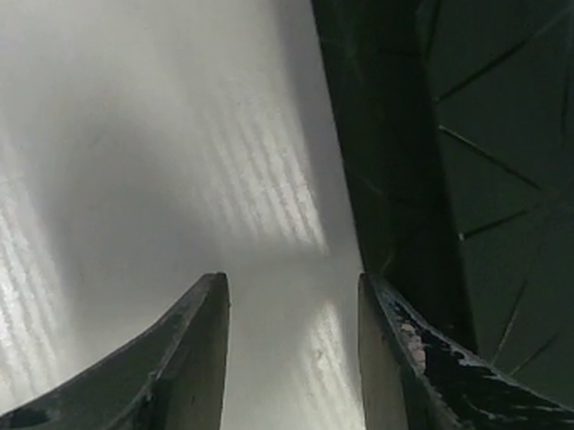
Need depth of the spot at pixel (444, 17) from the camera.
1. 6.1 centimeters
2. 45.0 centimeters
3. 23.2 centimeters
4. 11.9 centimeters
4
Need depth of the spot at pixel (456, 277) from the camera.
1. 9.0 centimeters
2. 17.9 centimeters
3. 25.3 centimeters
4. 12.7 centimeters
4
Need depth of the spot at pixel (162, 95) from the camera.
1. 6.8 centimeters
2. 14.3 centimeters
2
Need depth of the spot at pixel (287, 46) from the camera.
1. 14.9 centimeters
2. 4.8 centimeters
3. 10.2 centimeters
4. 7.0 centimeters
1
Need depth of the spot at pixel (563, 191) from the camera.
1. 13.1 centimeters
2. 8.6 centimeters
1
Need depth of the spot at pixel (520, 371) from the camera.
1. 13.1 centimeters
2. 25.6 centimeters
1
